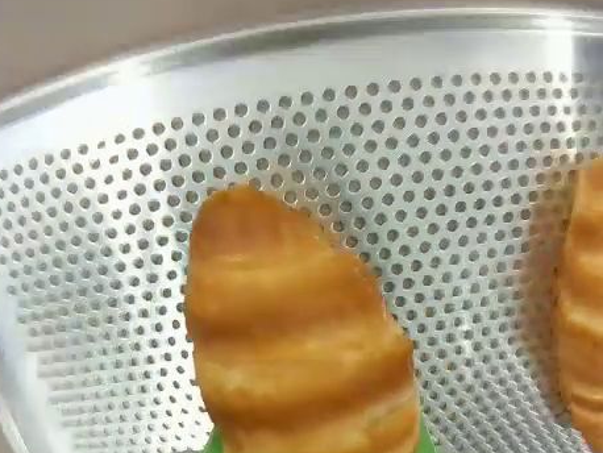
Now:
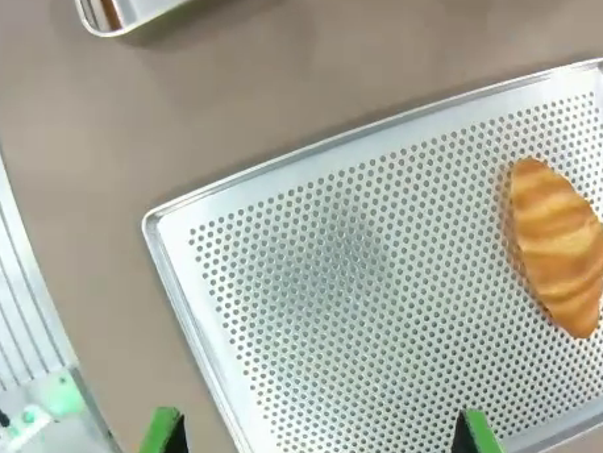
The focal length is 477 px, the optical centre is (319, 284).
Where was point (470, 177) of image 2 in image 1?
[508, 162]
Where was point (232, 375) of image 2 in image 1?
[44, 419]
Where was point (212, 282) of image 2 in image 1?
[14, 270]
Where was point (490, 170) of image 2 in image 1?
[544, 159]
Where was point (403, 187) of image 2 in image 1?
[377, 156]
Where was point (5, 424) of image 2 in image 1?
out of view
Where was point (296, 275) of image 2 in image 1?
[149, 285]
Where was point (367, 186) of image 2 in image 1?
[308, 140]
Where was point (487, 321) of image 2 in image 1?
[469, 410]
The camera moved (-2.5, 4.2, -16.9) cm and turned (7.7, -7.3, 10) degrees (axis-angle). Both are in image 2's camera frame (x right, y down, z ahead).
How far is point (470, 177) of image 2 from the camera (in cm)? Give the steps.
Same point in image 1: (508, 162)
Lens distortion: too large to triangulate
Depth ≈ 34.2 cm
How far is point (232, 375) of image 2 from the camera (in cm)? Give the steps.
Same point in image 1: (44, 419)
Lens distortion: too large to triangulate
Depth ≈ 37.7 cm
